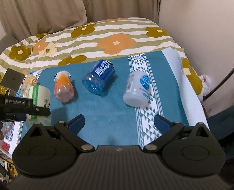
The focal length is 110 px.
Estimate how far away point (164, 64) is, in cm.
35.6
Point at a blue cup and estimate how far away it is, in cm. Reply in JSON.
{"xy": [99, 78], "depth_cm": 27.2}
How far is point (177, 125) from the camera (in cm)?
7.9
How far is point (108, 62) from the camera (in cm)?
29.8
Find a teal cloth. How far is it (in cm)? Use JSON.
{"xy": [111, 117], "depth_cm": 26.8}
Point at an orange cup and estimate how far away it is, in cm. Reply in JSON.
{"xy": [63, 86], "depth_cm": 26.6}
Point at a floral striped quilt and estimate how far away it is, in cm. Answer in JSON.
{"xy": [102, 36], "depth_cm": 83.8}
